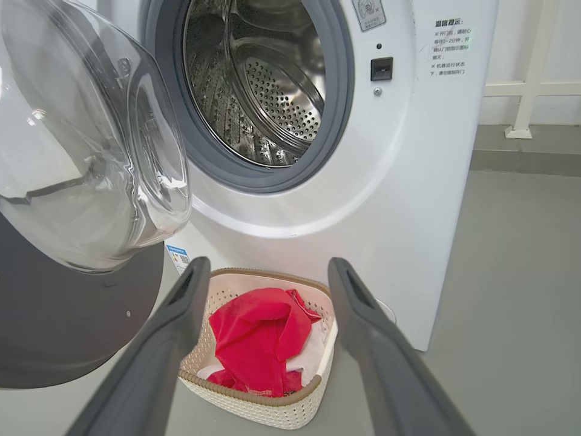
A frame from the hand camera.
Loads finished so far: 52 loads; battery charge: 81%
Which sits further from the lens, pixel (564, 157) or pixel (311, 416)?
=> pixel (564, 157)
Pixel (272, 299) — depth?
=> ~20.0 in
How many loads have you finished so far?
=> 52 loads
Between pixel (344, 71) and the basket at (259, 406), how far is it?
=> ~17.4 in
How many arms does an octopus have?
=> An octopus has eight arms.
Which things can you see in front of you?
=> I can see a white washing machine with a glass door and metal drum, a basket with red and white cloth in it, a grey floor and my two gripper fingers.
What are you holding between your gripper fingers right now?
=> I'm not holding anything; my gripper fingers are apart and empty.
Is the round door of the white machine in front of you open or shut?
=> The machine's door is wide open.
